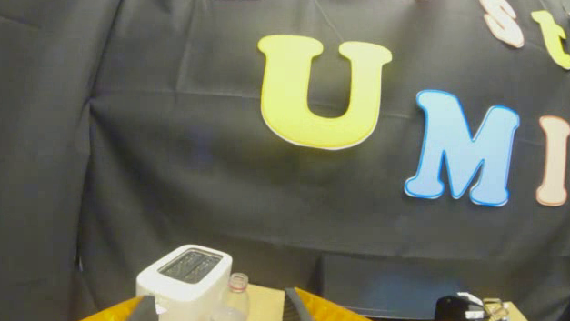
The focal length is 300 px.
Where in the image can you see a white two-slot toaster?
(183, 282)

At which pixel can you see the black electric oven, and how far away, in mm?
(390,285), 497 mm

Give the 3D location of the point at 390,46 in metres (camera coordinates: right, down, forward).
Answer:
(0.318, -0.358, 0.736)

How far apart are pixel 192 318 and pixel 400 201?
0.589 metres

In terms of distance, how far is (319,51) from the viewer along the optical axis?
75.1cm

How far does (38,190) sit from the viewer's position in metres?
0.535

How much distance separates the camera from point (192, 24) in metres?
0.770

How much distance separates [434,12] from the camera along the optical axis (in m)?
0.708

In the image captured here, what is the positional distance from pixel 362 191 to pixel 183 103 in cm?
55.2

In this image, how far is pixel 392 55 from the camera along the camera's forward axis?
73.5 centimetres

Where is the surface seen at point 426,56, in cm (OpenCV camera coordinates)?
(42.8, -32.8, 72.1)

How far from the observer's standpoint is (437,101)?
71.0 cm

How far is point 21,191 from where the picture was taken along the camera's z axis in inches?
18.90

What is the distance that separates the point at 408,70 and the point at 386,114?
6.48 inches

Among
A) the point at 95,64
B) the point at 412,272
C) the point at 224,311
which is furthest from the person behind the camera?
the point at 95,64

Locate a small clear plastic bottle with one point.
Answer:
(226, 319)

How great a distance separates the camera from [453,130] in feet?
2.312

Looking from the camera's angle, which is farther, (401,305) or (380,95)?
(380,95)

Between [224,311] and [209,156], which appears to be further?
[209,156]

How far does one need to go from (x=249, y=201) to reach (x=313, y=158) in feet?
0.692
